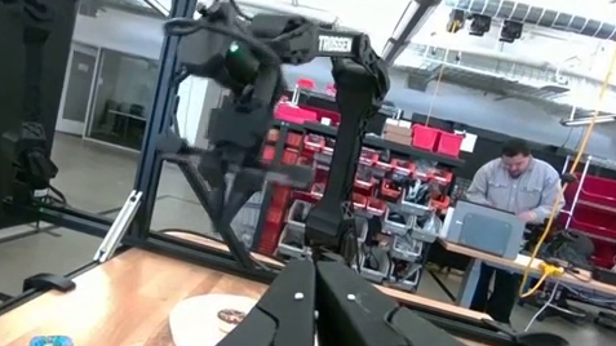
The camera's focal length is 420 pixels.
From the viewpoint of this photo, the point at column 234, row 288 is 26.8in away.
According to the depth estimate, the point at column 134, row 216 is 29.4in from the camera.
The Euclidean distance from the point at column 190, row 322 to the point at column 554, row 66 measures 178.2in.
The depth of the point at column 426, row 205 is 86.7in.
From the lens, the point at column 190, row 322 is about 19.8in away.
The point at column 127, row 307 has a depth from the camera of 20.6in.
